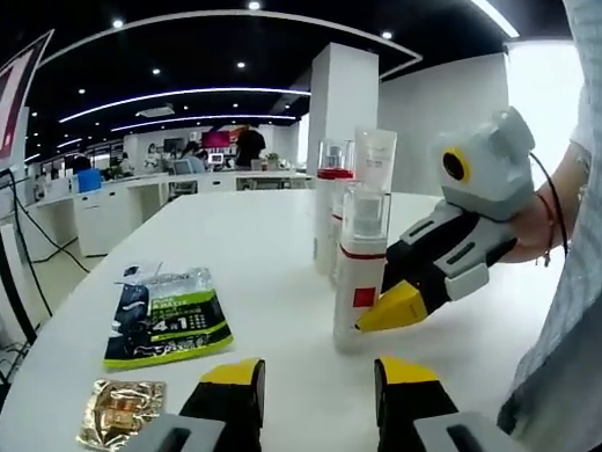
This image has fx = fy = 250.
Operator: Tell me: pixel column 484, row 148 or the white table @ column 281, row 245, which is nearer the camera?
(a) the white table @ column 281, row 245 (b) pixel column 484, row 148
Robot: (b) pixel column 484, row 148
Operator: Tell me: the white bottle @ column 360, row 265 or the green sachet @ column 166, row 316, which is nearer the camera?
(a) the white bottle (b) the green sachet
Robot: (a) the white bottle
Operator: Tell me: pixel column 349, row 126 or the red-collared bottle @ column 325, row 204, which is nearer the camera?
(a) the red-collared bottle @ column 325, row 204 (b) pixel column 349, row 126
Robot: (a) the red-collared bottle @ column 325, row 204
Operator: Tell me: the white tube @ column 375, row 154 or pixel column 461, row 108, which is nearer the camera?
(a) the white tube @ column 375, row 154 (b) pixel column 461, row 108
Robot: (a) the white tube @ column 375, row 154
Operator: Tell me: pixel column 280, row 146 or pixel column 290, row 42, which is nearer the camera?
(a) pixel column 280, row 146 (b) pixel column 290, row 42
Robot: (b) pixel column 290, row 42
